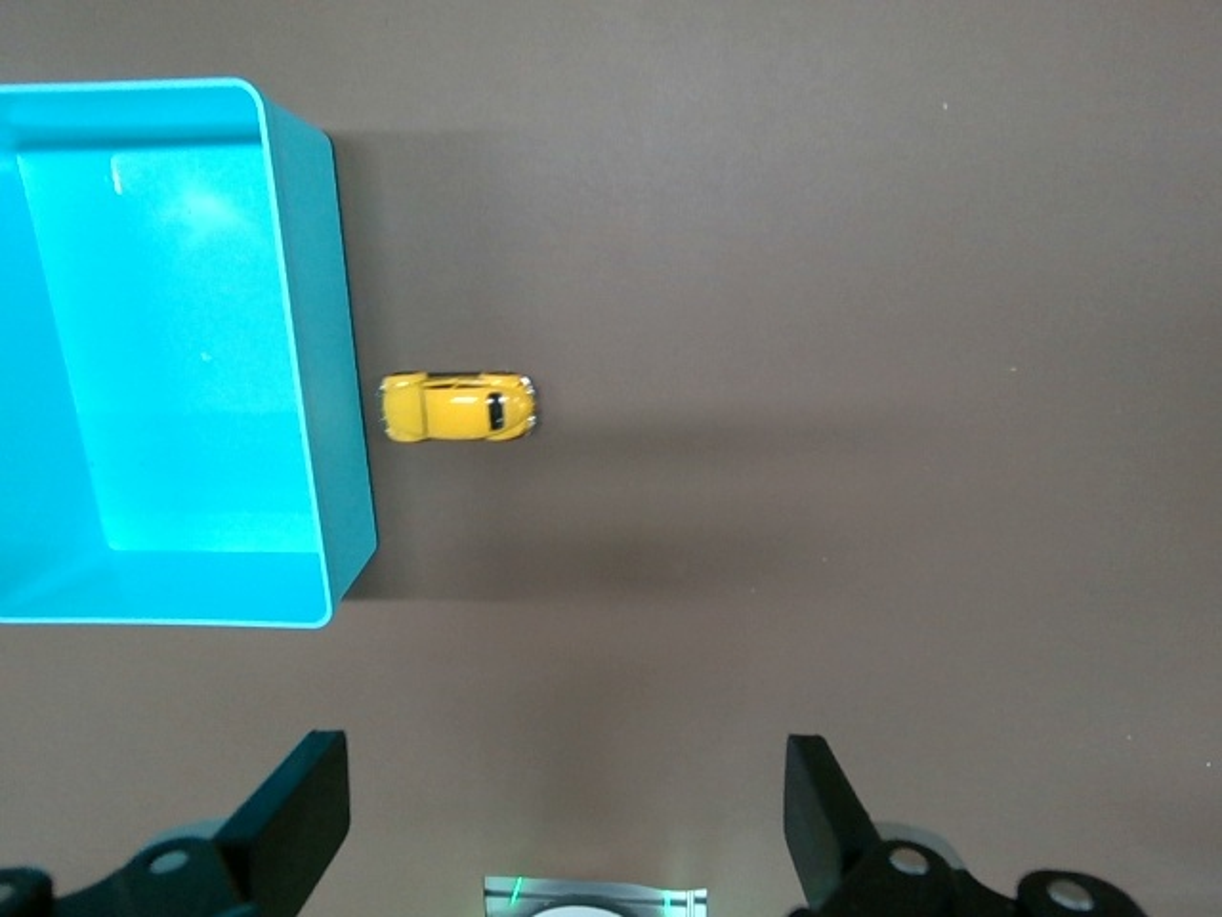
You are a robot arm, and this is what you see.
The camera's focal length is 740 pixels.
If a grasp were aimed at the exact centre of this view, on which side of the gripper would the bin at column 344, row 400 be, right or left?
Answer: Left
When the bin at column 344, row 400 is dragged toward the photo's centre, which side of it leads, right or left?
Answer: Right
